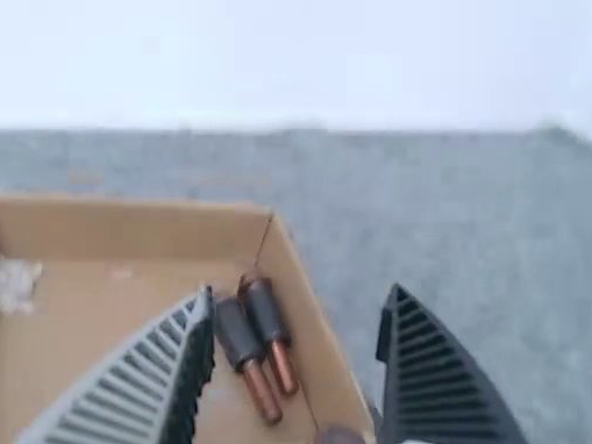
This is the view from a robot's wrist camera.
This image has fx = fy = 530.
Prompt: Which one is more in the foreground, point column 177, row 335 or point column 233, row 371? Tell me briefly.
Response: Point column 177, row 335 is closer.

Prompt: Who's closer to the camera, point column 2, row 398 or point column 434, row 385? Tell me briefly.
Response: Closer: point column 434, row 385

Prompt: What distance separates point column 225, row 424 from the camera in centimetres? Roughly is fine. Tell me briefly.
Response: It's roughly 24 centimetres from the lens.

